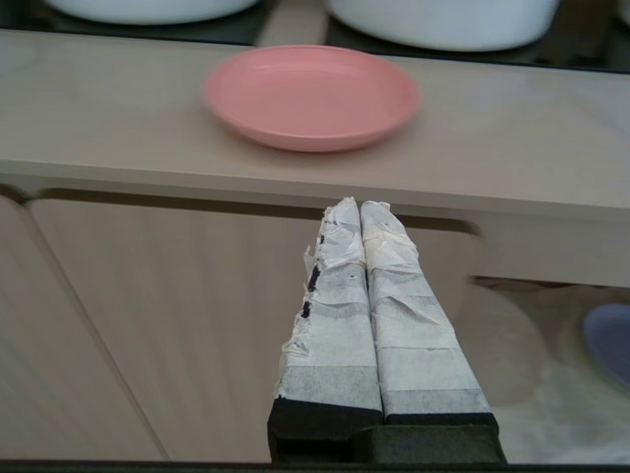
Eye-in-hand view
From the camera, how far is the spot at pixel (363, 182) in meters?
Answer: 0.338
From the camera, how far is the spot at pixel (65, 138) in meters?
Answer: 0.371
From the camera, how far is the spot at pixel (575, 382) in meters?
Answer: 0.676
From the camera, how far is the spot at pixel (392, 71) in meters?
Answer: 0.431
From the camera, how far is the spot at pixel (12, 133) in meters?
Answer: 0.373
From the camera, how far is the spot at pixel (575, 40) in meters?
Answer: 0.590
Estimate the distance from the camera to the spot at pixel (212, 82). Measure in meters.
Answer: 0.413
